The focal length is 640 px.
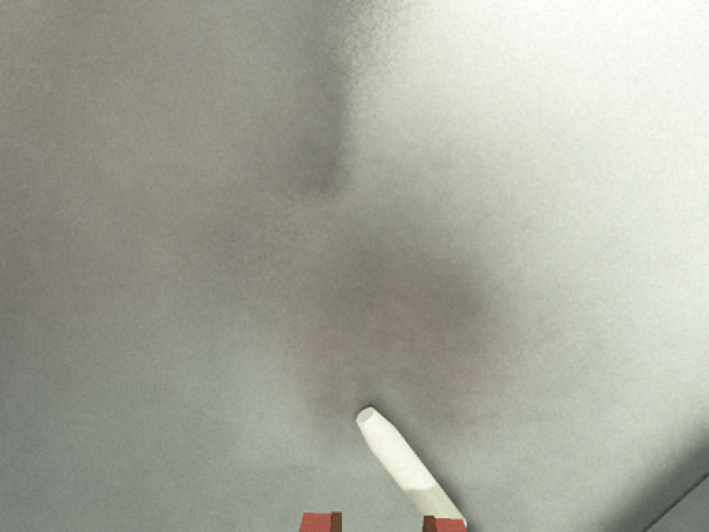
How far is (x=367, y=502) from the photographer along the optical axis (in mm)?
157

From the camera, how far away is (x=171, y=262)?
0.134 metres

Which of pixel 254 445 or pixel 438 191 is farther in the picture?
pixel 254 445

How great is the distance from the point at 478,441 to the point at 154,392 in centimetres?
7.6

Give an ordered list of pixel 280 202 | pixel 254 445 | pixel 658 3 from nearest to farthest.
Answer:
pixel 658 3 → pixel 280 202 → pixel 254 445

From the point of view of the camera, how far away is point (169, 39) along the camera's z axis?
115mm

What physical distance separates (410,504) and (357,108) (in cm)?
9.7

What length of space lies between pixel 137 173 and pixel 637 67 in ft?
0.312

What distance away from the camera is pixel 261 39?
114 millimetres

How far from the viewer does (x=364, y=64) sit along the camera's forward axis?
11.4 centimetres

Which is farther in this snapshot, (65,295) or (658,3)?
(65,295)

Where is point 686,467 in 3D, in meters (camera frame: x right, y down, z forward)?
(0.076, 0.046, 0.145)

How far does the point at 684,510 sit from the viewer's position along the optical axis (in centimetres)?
14.7

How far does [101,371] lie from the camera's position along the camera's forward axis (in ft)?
0.483

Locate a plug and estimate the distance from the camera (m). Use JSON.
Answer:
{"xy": [405, 466], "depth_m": 0.143}

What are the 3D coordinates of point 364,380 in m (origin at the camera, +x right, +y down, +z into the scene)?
(0.002, 0.026, 0.142)

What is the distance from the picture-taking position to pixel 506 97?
115 mm
